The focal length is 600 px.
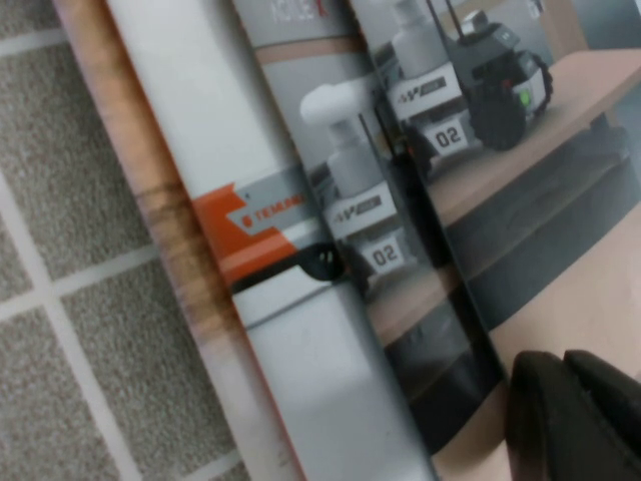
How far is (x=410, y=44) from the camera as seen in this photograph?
119 millimetres

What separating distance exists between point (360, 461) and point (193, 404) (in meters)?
0.032

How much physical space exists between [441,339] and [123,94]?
7.4 cm

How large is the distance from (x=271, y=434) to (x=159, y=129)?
0.183ft

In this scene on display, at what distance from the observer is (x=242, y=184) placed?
0.105 m

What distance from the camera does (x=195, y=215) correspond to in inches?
4.05

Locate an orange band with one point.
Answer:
(228, 246)

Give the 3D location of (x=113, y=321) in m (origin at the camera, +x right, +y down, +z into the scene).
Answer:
(-0.035, 0.012, 0.105)

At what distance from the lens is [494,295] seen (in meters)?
0.126

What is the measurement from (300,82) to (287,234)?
2.8 centimetres

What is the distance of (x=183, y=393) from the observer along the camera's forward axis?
0.357 ft

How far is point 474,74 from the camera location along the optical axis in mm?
123

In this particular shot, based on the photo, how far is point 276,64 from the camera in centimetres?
10.8

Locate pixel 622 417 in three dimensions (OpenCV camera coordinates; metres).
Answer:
(0.044, 0.024, 0.087)

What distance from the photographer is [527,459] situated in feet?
0.327
